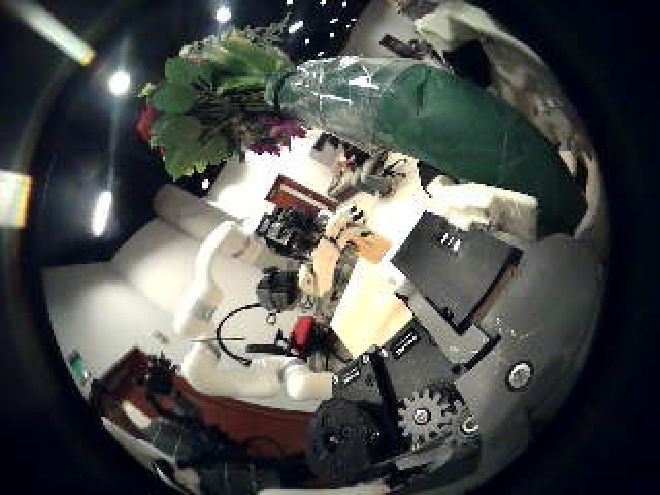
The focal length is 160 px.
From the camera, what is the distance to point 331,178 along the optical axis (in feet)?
15.764

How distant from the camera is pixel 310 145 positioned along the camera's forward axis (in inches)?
179.37

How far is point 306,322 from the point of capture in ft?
5.871

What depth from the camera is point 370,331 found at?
0.548 meters

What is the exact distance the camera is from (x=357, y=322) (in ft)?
2.090

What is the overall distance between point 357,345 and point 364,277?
32.3 cm

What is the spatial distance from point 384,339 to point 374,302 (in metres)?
0.170

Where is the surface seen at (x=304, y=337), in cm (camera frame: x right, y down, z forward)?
(-22.9, 108.2, 165.8)

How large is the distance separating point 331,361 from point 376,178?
2.680 meters

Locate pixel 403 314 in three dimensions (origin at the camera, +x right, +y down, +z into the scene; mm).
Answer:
(259, 232, 457)

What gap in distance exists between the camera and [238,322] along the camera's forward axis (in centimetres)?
199.5

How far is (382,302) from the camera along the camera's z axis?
22.51 inches

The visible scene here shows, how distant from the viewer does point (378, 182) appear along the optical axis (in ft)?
7.474

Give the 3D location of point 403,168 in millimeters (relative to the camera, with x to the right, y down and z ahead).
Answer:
(1278, -1225, 2229)

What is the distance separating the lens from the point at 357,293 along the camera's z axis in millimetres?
744
